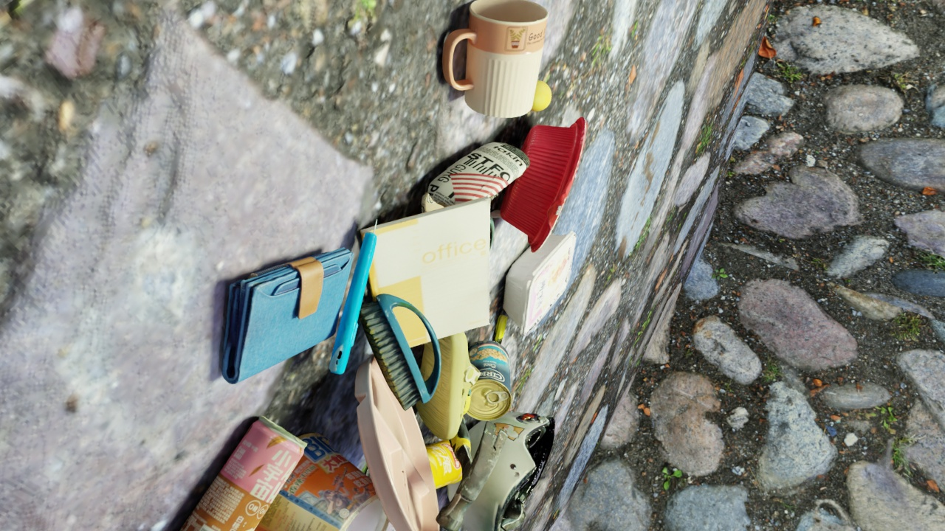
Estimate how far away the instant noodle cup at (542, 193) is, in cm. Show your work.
Edges: (582, 117), (532, 252)
True span across the view: about 19.5 cm
Span in pixels = sqrt((582 - 532)^2 + (252 - 117)^2) = 144 px
Focal length: about 680 px
Depth = focal length * true span / span in pixels = 680 * 19.5 / 144 = 92.1 cm
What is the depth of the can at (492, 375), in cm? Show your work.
Edges: (491, 340), (489, 420)
True span across the view: about 12.3 cm
Span in pixels = sqrt((491 - 489)^2 + (420 - 340)^2) = 80 px
Depth = focal length * true span / span in pixels = 680 * 12.3 / 80 = 104.5 cm
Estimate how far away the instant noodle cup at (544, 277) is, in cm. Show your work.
Edges: (574, 232), (508, 317)
True span across the view: about 18.5 cm
Span in pixels = sqrt((574 - 508)^2 + (317 - 232)^2) = 108 px
Depth = focal length * true span / span in pixels = 680 * 18.5 / 108 = 116.5 cm
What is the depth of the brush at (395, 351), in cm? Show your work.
Edges: (380, 294), (429, 401)
True span across the view: about 13.3 cm
Span in pixels = sqrt((429 - 380)^2 + (401 - 294)^2) = 118 px
Depth = focal length * true span / span in pixels = 680 * 13.3 / 118 = 76.6 cm
